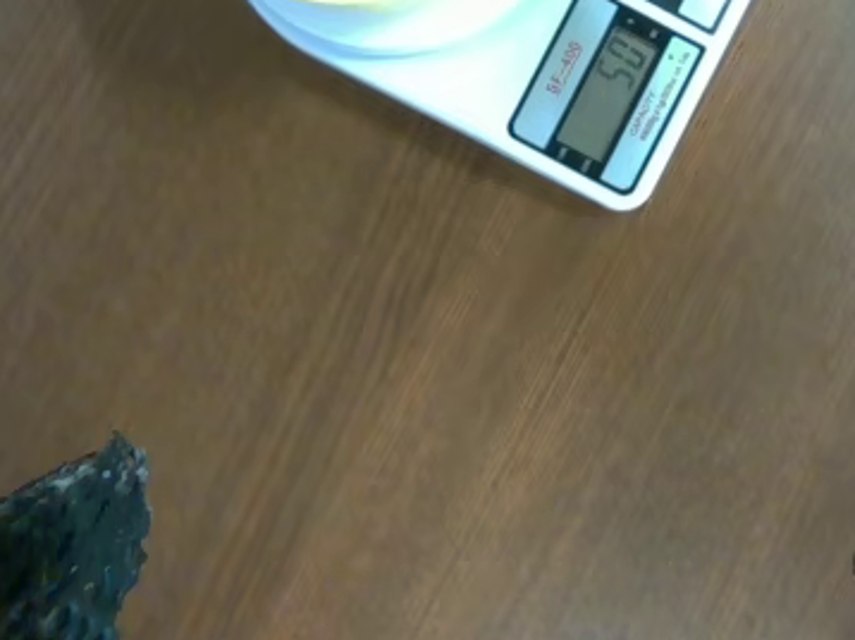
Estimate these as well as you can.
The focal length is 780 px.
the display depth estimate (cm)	30.7
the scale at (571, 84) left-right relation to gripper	right
